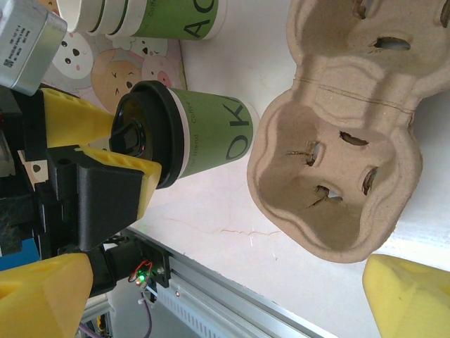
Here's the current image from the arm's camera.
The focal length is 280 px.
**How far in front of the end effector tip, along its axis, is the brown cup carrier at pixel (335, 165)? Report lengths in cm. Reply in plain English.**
12.2 centimetres.

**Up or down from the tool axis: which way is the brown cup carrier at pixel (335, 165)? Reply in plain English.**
In the end effector's frame, pointing straight at the brown cup carrier at pixel (335, 165) requires the gripper to move down.

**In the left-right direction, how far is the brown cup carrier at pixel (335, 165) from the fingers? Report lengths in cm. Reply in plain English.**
8.3 centimetres right to line up with the brown cup carrier at pixel (335, 165).

